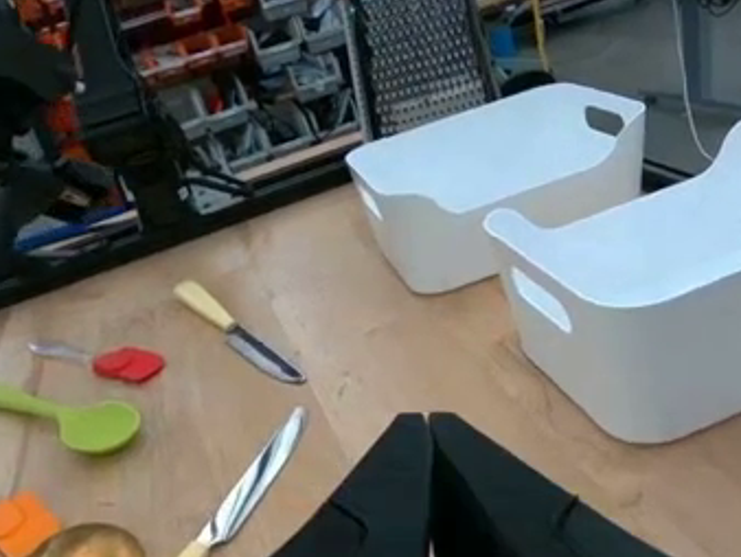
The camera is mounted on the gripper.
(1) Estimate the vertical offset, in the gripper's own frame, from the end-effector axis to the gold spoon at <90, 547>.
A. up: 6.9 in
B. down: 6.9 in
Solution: B
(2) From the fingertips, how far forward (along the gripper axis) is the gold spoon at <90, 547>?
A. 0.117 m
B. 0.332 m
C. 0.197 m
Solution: C
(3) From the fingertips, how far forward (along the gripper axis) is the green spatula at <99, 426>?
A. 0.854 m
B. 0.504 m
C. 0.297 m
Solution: C
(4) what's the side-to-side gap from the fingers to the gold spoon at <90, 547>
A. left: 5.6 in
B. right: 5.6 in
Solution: A
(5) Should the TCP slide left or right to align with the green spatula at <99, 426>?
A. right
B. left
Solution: B
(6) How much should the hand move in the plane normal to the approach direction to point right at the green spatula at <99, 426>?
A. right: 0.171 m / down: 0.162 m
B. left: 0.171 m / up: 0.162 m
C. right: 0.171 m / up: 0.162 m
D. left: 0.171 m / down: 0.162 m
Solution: D
